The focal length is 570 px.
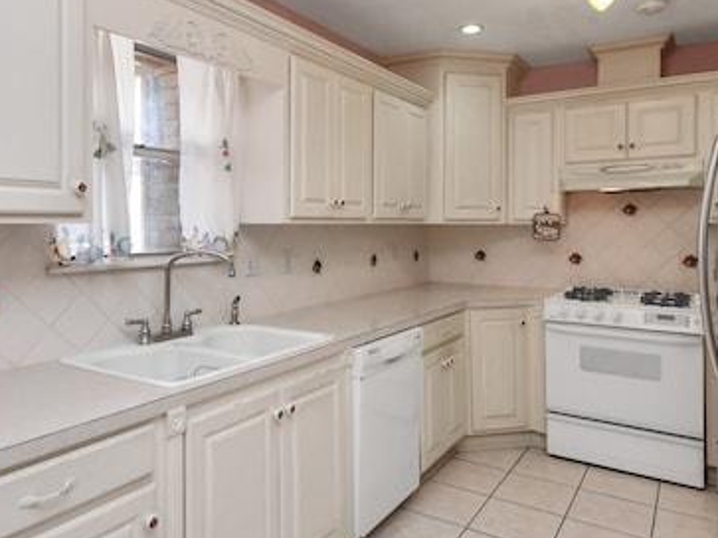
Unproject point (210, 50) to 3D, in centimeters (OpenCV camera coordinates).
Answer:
(-54, -80, 197)

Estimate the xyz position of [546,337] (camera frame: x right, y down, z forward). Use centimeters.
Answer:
(108, 38, 340)

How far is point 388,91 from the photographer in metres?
3.20

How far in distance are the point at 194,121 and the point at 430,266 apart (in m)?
2.59

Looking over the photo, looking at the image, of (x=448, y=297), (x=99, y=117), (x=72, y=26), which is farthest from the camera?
(x=448, y=297)

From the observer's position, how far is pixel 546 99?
365 centimetres

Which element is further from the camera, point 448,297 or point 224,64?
point 448,297

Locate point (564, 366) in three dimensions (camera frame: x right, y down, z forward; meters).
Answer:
(1.17, 0.55, 3.36)

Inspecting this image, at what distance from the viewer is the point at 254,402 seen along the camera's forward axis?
1.80m

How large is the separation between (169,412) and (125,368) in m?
0.56

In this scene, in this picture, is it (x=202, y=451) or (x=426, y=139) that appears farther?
(x=426, y=139)

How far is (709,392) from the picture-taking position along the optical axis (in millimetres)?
3081

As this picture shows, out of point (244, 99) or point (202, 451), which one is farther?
point (244, 99)

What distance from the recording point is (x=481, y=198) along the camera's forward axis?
3755 mm

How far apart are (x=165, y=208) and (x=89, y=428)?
45.7 inches

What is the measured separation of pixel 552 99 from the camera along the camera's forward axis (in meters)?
3.64

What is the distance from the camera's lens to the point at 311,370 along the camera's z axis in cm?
208

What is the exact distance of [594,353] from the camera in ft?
10.7

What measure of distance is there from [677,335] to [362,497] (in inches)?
72.7

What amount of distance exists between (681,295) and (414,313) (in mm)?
1650

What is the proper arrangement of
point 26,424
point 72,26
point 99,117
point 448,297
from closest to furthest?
point 26,424
point 72,26
point 99,117
point 448,297

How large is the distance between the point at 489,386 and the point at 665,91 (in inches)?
79.5

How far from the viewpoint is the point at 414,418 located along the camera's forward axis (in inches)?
109
